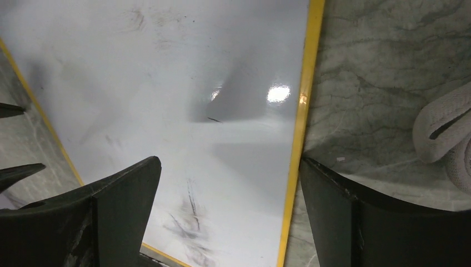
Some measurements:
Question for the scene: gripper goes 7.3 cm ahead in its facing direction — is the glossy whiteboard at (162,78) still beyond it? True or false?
false
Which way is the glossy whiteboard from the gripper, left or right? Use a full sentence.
To center on the glossy whiteboard, the arm must translate left.
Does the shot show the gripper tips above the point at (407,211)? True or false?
True.
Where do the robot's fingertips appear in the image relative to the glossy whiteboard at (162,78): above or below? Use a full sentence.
In the image, the robot's fingertips are below the glossy whiteboard at (162,78).
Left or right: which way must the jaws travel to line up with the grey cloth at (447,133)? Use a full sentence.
Compared with the jaws, the grey cloth is off to the right.
